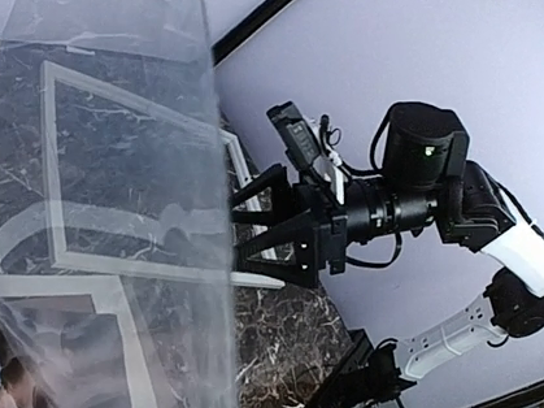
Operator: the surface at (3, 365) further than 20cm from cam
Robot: yes
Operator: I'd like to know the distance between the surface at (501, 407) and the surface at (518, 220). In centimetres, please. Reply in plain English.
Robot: I'd say 62.7cm.
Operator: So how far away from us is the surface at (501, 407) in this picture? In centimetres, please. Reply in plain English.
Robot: Around 82.7cm.
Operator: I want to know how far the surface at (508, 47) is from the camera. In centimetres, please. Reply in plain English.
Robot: Somewhere near 76.1cm.
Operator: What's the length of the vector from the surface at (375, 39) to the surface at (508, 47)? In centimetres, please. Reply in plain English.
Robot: Looks like 27.6cm.
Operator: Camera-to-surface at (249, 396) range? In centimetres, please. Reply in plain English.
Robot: 59.1cm, roughly.
